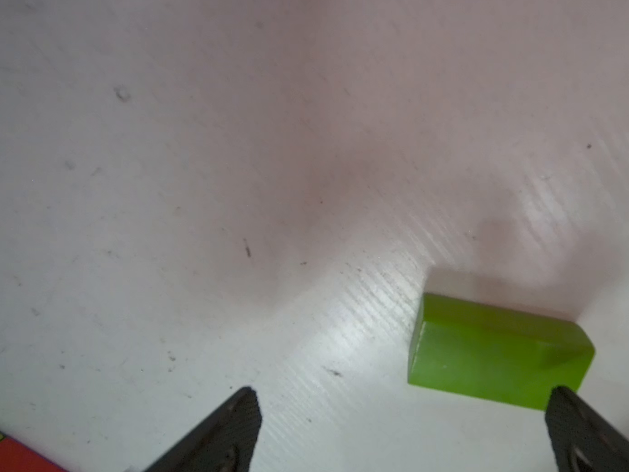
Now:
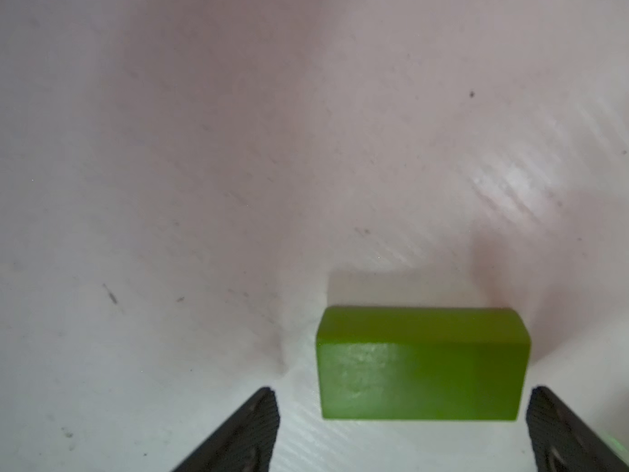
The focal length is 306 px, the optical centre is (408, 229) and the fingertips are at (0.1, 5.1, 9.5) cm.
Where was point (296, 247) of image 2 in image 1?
[412, 239]
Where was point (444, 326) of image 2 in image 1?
[522, 325]
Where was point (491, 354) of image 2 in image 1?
[557, 355]
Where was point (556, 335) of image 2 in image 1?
[608, 350]
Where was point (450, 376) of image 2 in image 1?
[519, 367]
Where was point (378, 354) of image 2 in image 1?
[463, 338]
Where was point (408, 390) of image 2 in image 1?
[482, 372]
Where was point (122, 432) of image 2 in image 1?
[218, 365]
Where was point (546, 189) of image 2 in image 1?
[628, 231]
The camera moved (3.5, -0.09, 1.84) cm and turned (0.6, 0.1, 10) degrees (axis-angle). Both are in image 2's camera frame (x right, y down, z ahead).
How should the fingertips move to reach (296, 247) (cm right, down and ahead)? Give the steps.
In image 1: (412, 239)
Lens distortion: small
Without the rotation = (412, 239) rotated by (-0.6, -0.1, -10) degrees = (413, 241)
Parallax in x = 413 − 296 = 117 px
Pixels from centre = 413 − 408 = 5 px
Depth = (focal length × move right − pixels from centre × move ahead) ÷ parallax = (306 × 3.5 − 5 × 1.84) ÷ 117 = (1071 − 9.2) ÷ 117 = 1061.8 ÷ 117 = 9.1 cm
Right of the camera = (x − centre x) × depth ÷ focal length = (296 − 408) × 9.1 ÷ 306 = -3.3 cm
Down from the camera = (y − centre y) × depth ÷ focal length = (247 − 229) × 9.1 ÷ 306 = 0.5 cm
From the fingertips = (right, down, depth) − fingertips = (-3.3, 0.5, 9.1) − (0.1, 5.1, 9.5) = (-3.4, -4.6, -0.4) cm
Between the fingers? no
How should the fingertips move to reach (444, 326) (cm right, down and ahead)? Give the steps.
In image 1: (522, 325)
Lens distortion: small
Without the rotation = (522, 325) rotated by (-0.6, -0.1, -10) degrees = (537, 307)
Parallax in x = 537 − 444 = 93 px
Pixels from centre = 537 − 408 = 129 px
Depth = (focal length × move right − pixels from centre × move ahead) ÷ parallax = (306 × 3.5 − 129 × 1.84) ÷ 93 = (1071 − 237.36) ÷ 93 = 833.64 ÷ 93 = 9.0 cm
Right of the camera ≈ 1.0 cm
Down from the camera ≈ 2.6 cm
From the fingertips = (right, down, depth) − fingertips = (1.0, 2.6, 9.0) − (0.1, 5.1, 9.5) = (0.9, -2.5, -0.5) cm
Between the fingers? no
